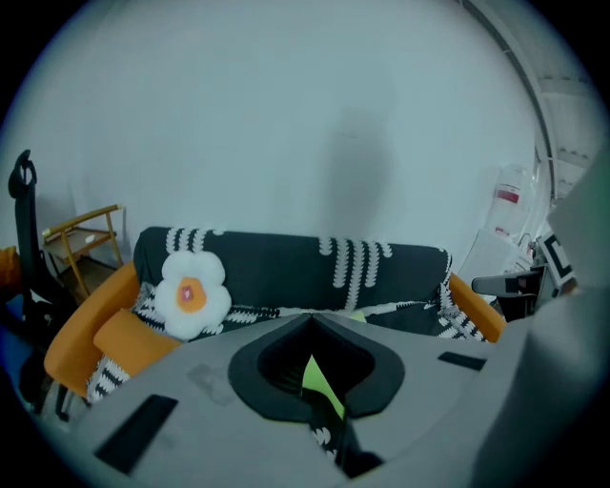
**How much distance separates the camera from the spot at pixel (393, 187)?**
roughly 47.1 cm

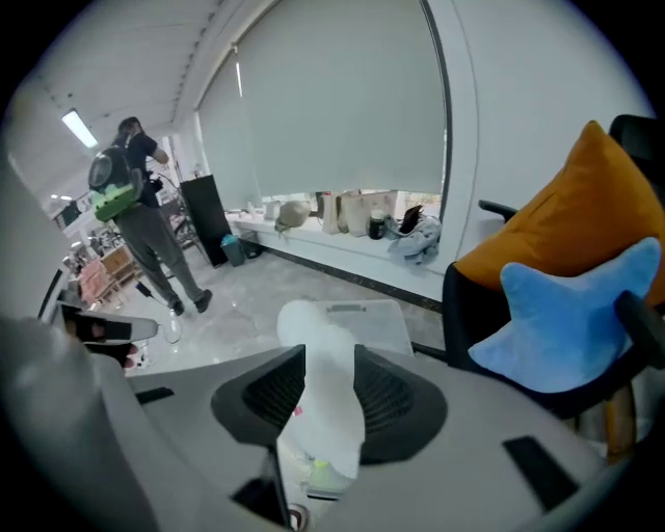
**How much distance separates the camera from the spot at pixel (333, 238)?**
roughly 102.3 cm

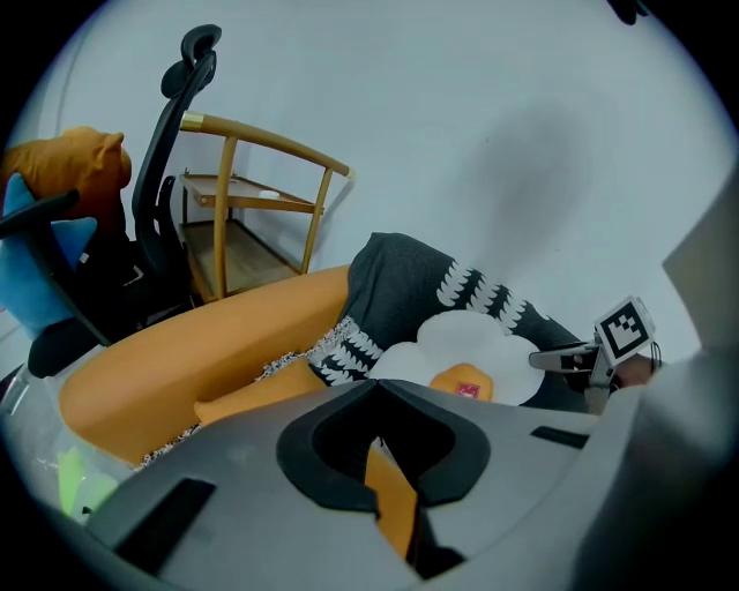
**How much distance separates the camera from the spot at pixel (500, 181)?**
roughly 27.5 cm

